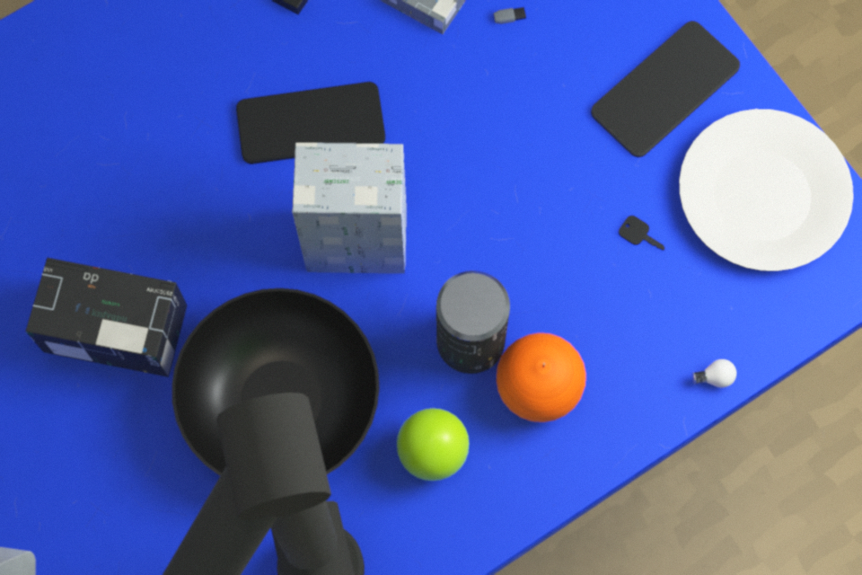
Q: Depth to the ball at pixel (433, 444), please. Answer in m. Just the number.
A: 1.46
Q: What depth would a depth sensor at the camera report for the phone at pixel (309, 120)? Answer in m. Just the number.
A: 1.62
Q: Is pixel (351, 320) in excess of 1 m from the lens? Yes or no?
A: yes
Q: How far does the camera sit from the USB stick at pixel (509, 15)? Answer in m. Just the number.
A: 1.66
Q: How far from the camera would you say pixel (614, 116) is? Answer in m. Just the number.
A: 1.62
Q: Guess how far pixel (774, 206) is from the lens. Answer in m. Just the number.
A: 1.60
Q: what is distance of pixel (706, 50) to the camera
Answer in m. Just the number.
A: 1.65
